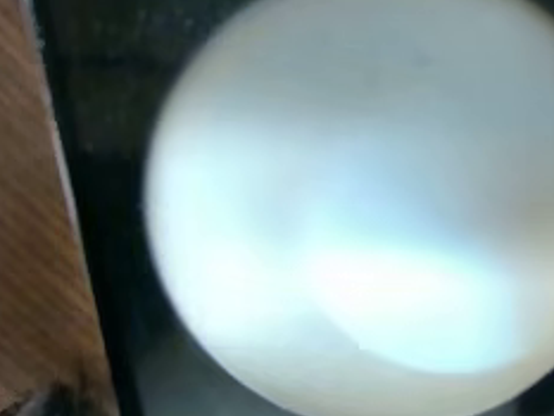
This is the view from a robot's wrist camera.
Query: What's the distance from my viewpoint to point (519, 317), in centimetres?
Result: It's about 10 cm away.
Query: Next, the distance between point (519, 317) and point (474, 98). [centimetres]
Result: Somewhere around 3 cm.
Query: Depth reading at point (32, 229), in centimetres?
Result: Point (32, 229) sits about 11 cm away.
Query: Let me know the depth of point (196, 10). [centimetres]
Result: Approximately 9 cm.
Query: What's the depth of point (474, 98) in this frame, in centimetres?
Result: 9 cm or so.
